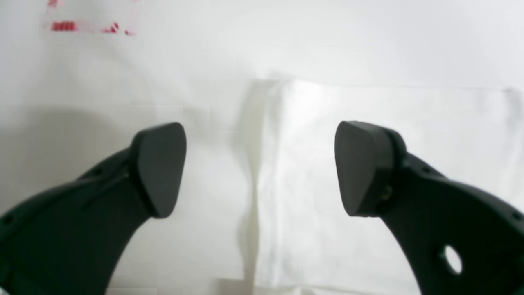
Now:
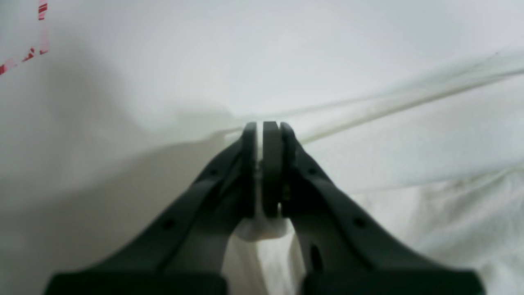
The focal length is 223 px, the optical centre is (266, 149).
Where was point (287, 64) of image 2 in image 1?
[333, 117]
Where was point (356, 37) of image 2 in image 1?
[394, 114]
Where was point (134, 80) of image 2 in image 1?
[199, 87]
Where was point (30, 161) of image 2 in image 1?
[79, 126]
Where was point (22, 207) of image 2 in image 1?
[58, 165]
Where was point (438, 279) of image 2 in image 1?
on the gripper
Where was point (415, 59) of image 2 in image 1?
[433, 147]
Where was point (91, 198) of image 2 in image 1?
hidden
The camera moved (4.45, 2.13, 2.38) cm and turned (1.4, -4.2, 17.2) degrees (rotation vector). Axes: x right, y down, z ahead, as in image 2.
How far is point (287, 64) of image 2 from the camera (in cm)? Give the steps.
In image 1: (333, 117)
Lens distortion: small
Corrected for the turn = (333, 117) rotated by (-1.4, 4.2, -17.2) degrees = (339, 101)
Shift in x = 339 - 287 = 52 px
Pixels from centre = 339 - 266 = 73 px
Depth = (focal length × move right - pixels from centre × move ahead) / shift = (223 × 4.45 - 73 × 2.38) / 52 = (992.35 - 173.74) / 52 = 818.61 / 52 = 15.7 cm
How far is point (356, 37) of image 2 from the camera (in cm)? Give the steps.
In image 1: (394, 114)
Lens distortion: small
Corrected for the turn = (394, 114) rotated by (-1.4, 4.2, -17.2) degrees = (399, 78)
Shift in x = 399 - 356 = 43 px
Pixels from centre = 399 - 266 = 133 px
Depth = (focal length × move right - pixels from centre × move ahead) / shift = (223 × 4.45 - 133 × 2.38) / 43 = (992.35 - 316.54) / 43 = 675.81 / 43 = 15.7 cm
